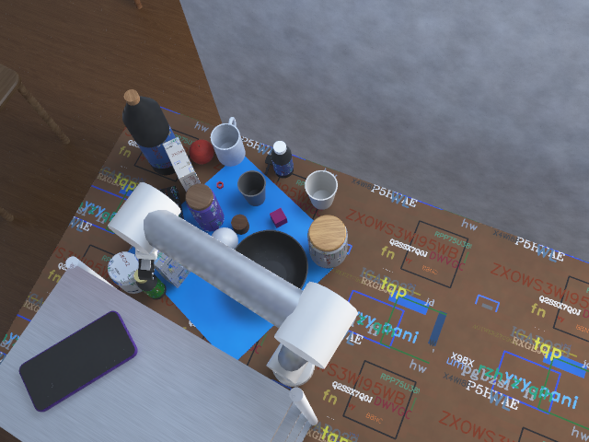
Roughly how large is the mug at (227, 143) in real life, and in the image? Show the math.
True span ≈ 10.7 cm
Opposite edges: (221, 124), (234, 165)
Span in the image = √((234 - 221)² + (165 - 124)²) = 43 px
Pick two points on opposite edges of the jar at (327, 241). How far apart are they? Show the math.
True span ≈ 8.4 cm
Opposite edges: (308, 241), (347, 241)
Span in the image = 347 - 308 = 39 px
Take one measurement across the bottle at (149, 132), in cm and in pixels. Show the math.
True span ≈ 8.5 cm
Opposite edges: (134, 140), (168, 123)
Span in the image = √((168 - 134)² + (140 - 123)²) = 38 px
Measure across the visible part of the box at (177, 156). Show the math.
True span ≈ 11.2 cm
Opposite edges: (170, 141), (192, 185)
Span in the image = √((192 - 170)² + (185 - 141)²) = 49 px
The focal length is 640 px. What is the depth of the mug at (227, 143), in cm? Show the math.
Distance = focal length × true span / span in the image = 640 × 10.7 / 43 = 159.3 cm
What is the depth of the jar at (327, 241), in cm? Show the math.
Distance = focal length × true span / span in the image = 640 × 8.4 / 39 = 137.8 cm
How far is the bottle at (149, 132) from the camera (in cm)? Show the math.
Distance = focal length × true span / span in the image = 640 × 8.5 / 38 = 143.2 cm
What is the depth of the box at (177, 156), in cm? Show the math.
Distance = focal length × true span / span in the image = 640 × 11.2 / 49 = 146.3 cm
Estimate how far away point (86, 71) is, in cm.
274.7
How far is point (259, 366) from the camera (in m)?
1.457
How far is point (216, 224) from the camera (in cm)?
154.3
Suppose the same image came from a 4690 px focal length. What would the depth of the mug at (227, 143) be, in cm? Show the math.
Distance = focal length × true span / span in the image = 4690 × 10.7 / 43 = 1167.0 cm
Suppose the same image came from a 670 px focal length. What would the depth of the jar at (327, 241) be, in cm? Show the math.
Distance = focal length × true span / span in the image = 670 × 8.4 / 39 = 144.3 cm
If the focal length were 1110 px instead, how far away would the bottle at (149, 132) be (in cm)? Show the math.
Distance = focal length × true span / span in the image = 1110 × 8.5 / 38 = 248.3 cm
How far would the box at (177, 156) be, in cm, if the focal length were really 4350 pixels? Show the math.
Distance = focal length × true span / span in the image = 4350 × 11.2 / 49 = 994.3 cm
